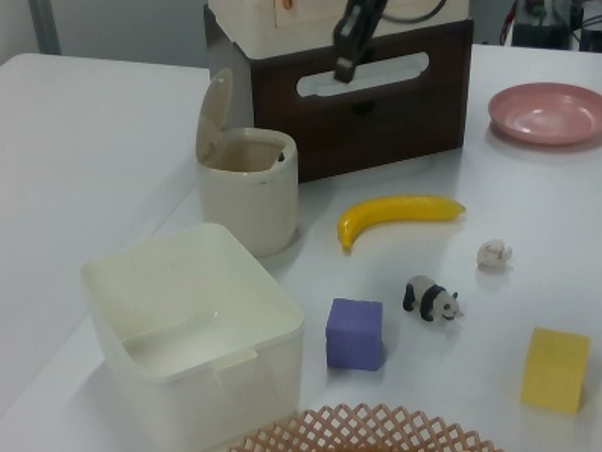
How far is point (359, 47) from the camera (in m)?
1.09
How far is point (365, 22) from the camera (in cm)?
105.8
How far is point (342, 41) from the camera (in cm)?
104.9
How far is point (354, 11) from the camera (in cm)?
103.9
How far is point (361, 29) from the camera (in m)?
1.06
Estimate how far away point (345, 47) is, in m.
1.06
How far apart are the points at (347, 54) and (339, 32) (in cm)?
4.9
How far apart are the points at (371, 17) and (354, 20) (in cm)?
2.9
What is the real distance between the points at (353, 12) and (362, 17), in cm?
1.2
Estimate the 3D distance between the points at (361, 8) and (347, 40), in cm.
3.8
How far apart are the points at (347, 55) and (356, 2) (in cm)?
7.0
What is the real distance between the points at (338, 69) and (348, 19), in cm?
8.9
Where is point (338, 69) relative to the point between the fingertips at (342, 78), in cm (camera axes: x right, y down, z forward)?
-0.7, -0.6, -2.1
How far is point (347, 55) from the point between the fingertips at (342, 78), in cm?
5.8
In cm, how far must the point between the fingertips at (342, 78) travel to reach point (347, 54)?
6.0
